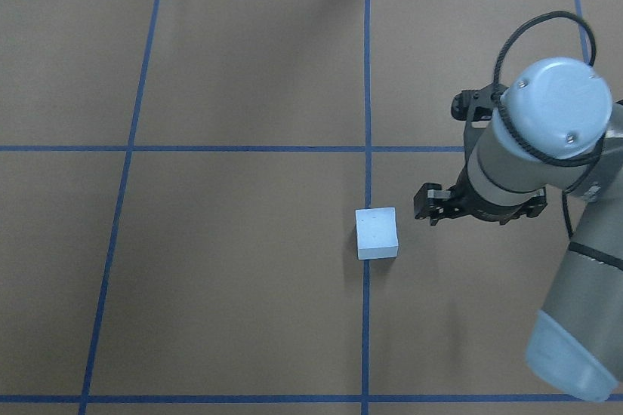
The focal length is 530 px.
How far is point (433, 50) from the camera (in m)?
0.97
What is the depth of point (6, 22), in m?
0.98
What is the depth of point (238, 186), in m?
0.87
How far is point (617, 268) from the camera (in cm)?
40.1
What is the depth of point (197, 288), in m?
0.82
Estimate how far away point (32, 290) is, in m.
0.80
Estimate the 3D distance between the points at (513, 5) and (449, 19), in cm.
13.3
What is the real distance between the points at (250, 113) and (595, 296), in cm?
69.6
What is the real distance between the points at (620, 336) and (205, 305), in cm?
60.3
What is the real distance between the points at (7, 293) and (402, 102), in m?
0.69
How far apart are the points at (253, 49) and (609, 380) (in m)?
0.82
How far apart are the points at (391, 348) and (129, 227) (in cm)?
46.1
